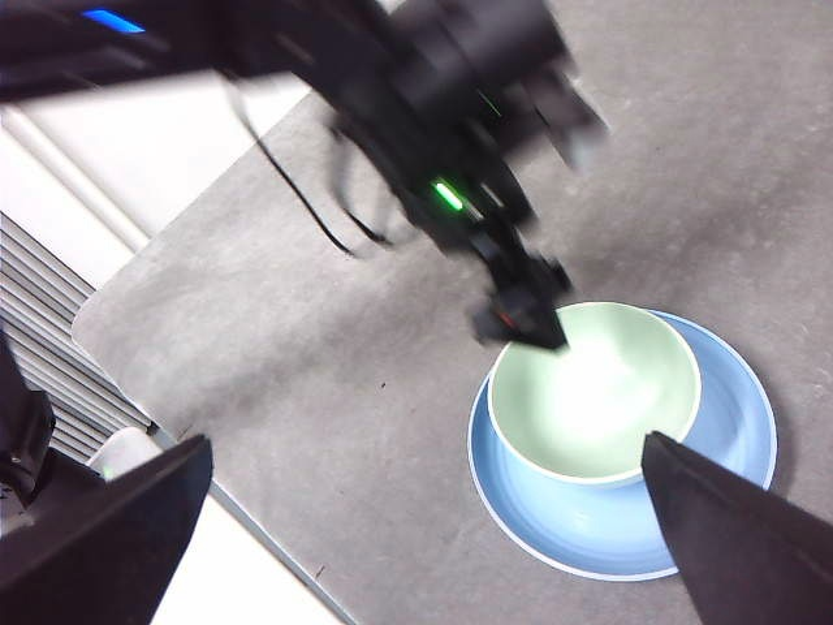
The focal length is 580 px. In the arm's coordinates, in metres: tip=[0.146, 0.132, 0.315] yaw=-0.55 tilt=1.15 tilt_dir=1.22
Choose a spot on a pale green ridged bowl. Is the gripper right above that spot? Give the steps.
Pale green ridged bowl: at (595, 388)
Spot straight below the gripper: below the picture
Gap right in the picture ≈ 0.019 m
Gap up in the picture ≈ 0.197 m
Picture right, in the arm's axes = (cos(yaw), sin(yaw)) = (cos(-0.55), sin(-0.55)) = (0.853, -0.523)
Picture up, in the arm's axes = (-sin(yaw), cos(yaw)) = (0.523, 0.853)
Move = gap right × picture right + gap up × picture up = 0.019 × (0.853, -0.523) + 0.197 × (0.523, 0.853) = (0.119, 0.158) m
Target = tip + move = (0.146, 0.132) + (0.119, 0.158) = (0.265, 0.290) m
Length of the move = √(0.119² + 0.158²) = 0.198 m
Lined up (within 0.02 m)? 0.198 ≥ 0.02, so no
